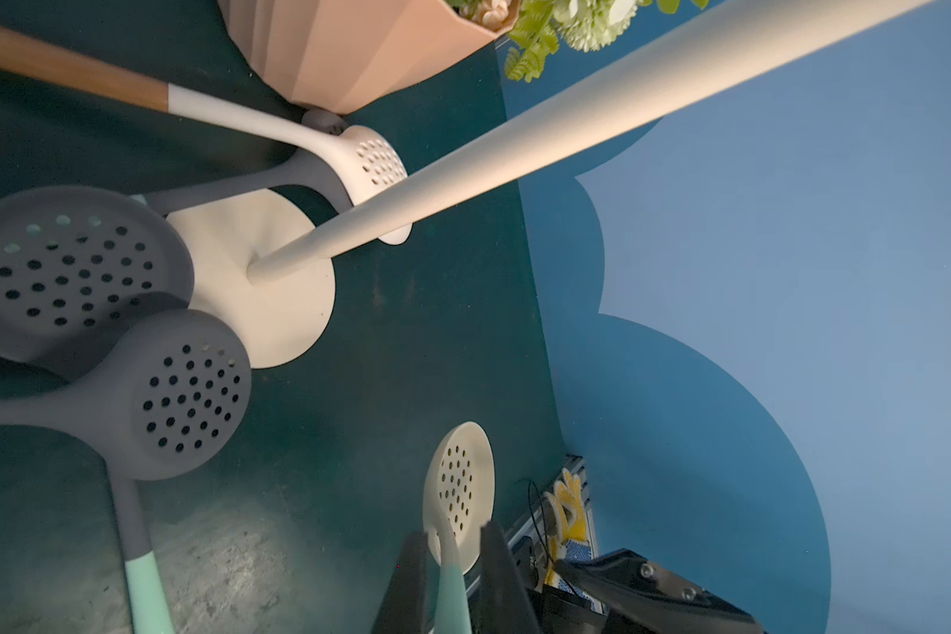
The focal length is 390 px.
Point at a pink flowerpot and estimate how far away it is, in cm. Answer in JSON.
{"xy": [341, 27], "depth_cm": 25.1}
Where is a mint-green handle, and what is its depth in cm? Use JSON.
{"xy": [142, 573], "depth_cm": 23.9}
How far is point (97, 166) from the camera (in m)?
0.249
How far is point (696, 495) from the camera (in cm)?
60.3
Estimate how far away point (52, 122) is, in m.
0.236
